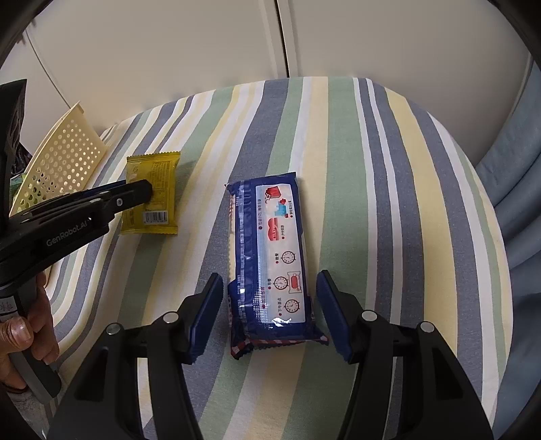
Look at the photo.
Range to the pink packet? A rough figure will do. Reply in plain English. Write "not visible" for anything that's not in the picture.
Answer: not visible
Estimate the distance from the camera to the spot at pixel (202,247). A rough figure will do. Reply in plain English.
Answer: 15 centimetres.
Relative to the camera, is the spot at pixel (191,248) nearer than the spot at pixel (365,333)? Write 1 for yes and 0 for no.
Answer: 0
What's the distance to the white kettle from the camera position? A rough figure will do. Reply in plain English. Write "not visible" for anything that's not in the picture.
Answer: not visible
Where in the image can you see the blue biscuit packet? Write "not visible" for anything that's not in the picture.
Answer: (271,237)
